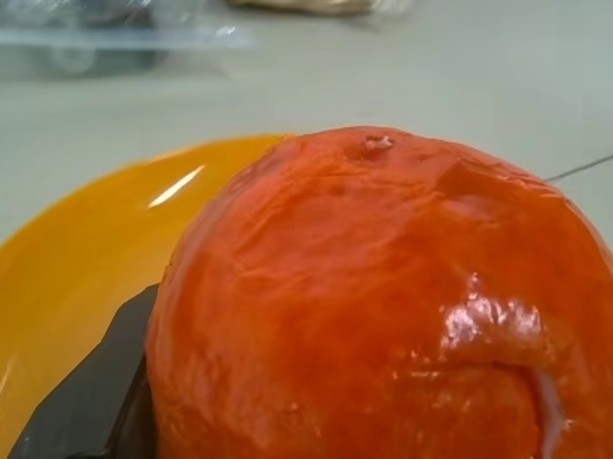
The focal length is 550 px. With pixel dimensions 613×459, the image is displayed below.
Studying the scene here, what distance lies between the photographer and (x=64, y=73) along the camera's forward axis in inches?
10.93

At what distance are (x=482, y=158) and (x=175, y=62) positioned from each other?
265mm

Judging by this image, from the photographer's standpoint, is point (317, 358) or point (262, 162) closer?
point (317, 358)

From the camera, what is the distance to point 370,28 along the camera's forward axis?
365 millimetres

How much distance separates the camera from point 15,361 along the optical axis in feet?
0.479

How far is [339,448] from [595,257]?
0.036 meters

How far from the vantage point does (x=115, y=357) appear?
67 millimetres

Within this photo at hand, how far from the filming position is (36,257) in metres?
0.161

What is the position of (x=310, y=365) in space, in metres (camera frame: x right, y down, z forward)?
(0.000, 0.013, 0.053)

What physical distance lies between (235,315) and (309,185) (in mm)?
18

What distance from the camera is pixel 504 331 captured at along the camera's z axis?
2.12 inches

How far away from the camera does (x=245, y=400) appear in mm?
54

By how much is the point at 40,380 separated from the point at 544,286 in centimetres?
13.4

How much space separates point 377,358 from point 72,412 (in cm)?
3.5

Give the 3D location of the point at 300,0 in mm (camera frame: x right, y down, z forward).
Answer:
(-4, -151, 362)

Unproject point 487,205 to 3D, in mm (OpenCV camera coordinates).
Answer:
(20, -3, 61)

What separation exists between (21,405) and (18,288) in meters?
0.034

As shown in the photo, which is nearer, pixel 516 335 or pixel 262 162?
pixel 516 335

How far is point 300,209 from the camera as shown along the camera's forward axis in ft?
0.204

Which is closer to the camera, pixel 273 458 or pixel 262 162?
pixel 273 458

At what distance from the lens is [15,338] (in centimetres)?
14.9
